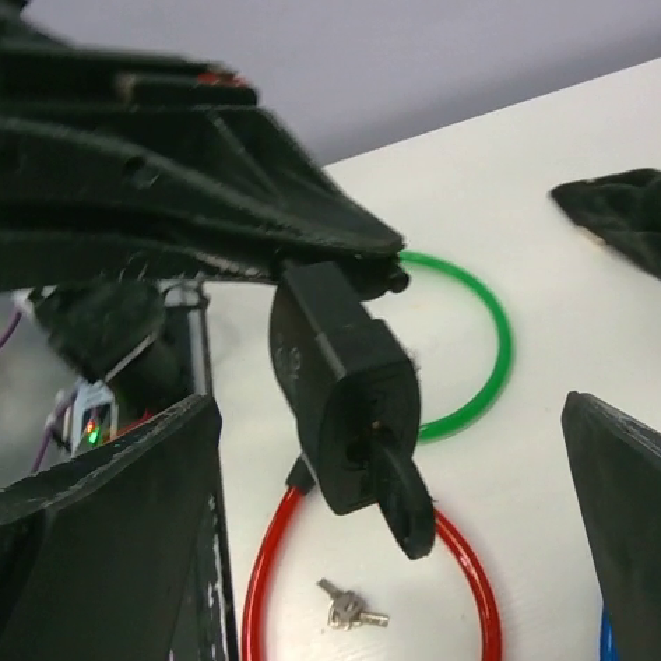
[request] At which pixel can you see the black-headed key, and how far away, in cm? It may not be in the frame, in which case answer "skip".
[reply] (401, 496), 13.8 cm
